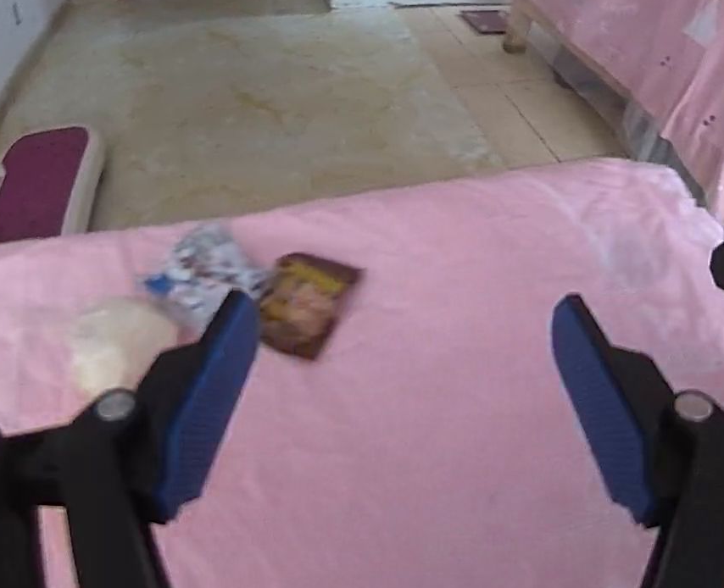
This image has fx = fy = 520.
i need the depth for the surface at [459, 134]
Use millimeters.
1633 mm
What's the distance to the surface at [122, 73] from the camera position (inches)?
72.7 in
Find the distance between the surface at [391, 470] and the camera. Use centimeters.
22.1 cm
